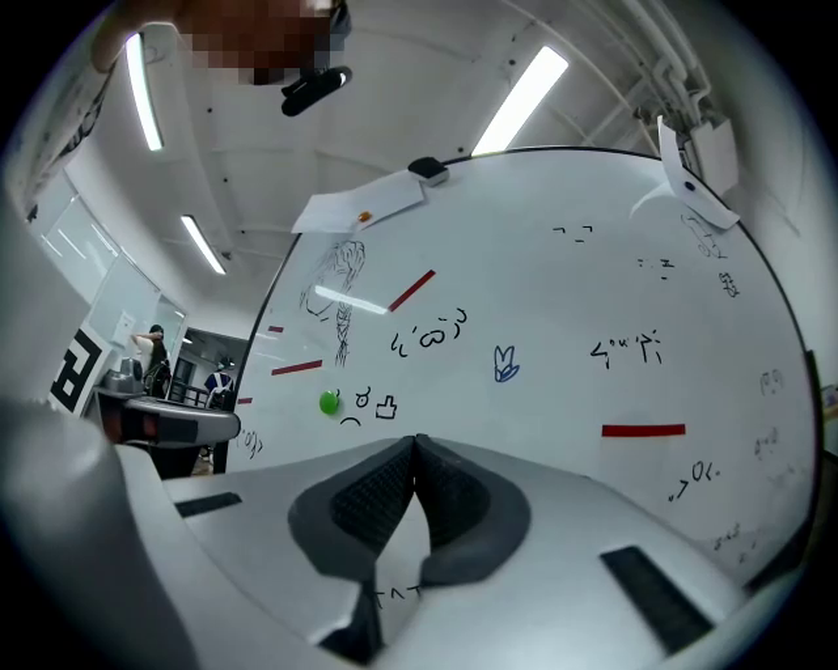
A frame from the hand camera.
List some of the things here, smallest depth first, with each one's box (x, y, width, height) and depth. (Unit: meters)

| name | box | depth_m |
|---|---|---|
| green round magnet | [319, 391, 21, 24] | 0.226 |
| black whiteboard eraser | [409, 157, 40, 30] | 0.353 |
| white paper sheet | [292, 170, 132, 63] | 0.400 |

